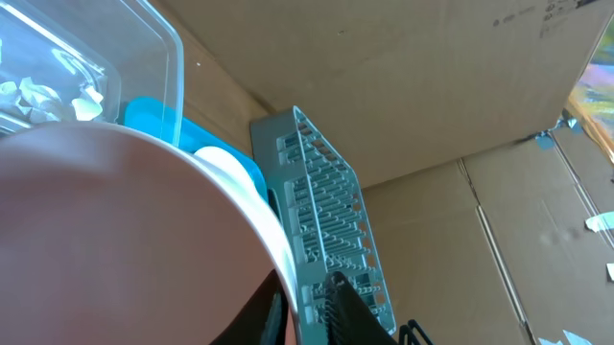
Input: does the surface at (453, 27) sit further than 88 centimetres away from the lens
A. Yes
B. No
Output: B. No
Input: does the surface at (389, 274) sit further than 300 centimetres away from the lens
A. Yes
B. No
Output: B. No
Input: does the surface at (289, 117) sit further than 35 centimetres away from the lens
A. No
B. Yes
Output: B. Yes
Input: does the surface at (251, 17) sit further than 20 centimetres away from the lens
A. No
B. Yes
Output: B. Yes
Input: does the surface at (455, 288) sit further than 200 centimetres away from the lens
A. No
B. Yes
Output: A. No
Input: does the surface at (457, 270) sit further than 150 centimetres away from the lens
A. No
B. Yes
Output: A. No
